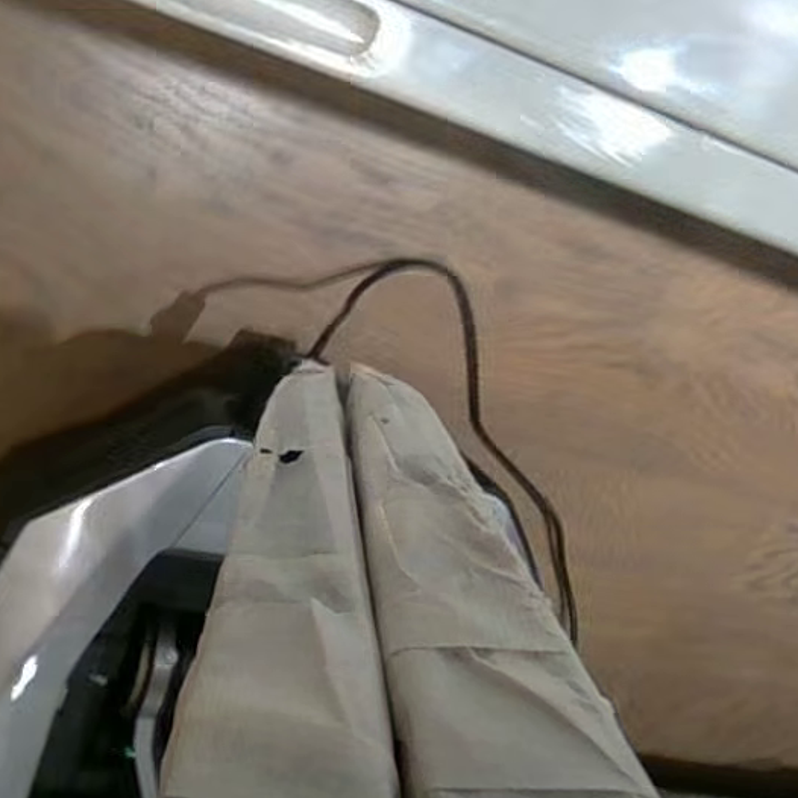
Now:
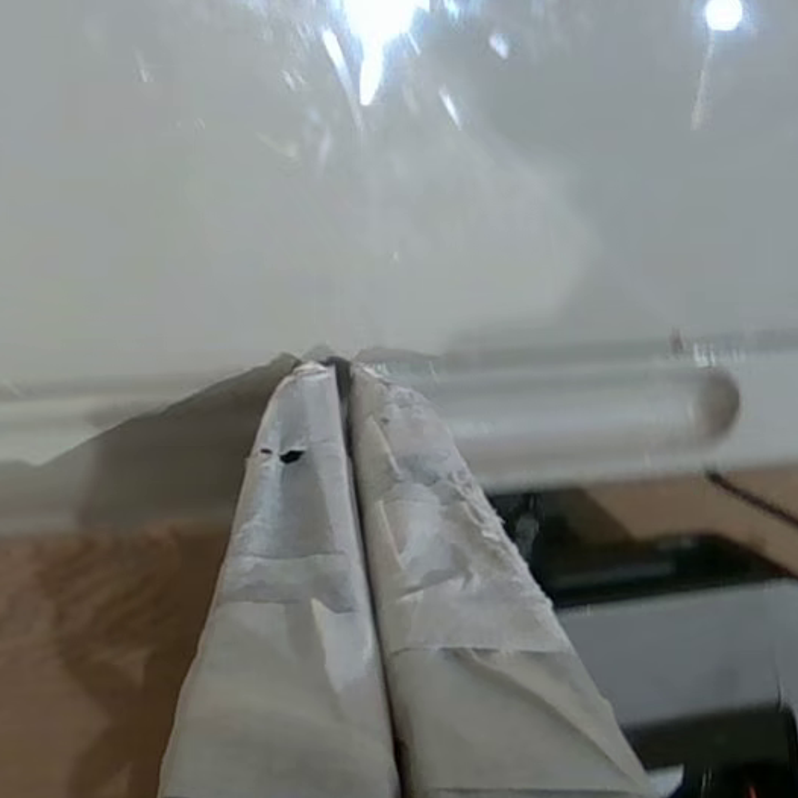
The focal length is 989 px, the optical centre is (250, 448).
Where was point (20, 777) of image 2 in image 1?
out of view
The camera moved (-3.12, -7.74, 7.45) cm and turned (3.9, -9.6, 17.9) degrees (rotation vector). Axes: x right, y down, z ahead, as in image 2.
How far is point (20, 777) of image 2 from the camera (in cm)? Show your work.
In image 1: out of view, so can't triangulate
Depth ≈ 84.9 cm
